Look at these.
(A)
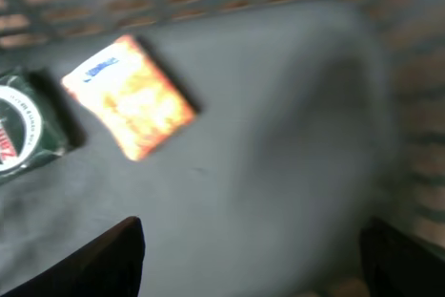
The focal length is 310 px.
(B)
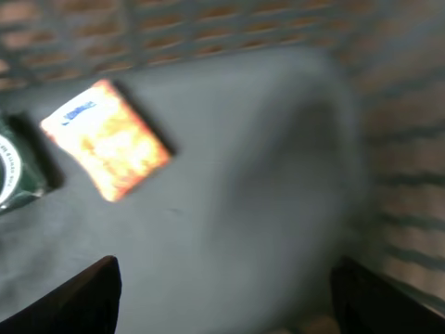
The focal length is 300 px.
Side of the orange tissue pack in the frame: left.
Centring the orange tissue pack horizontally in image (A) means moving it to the right.
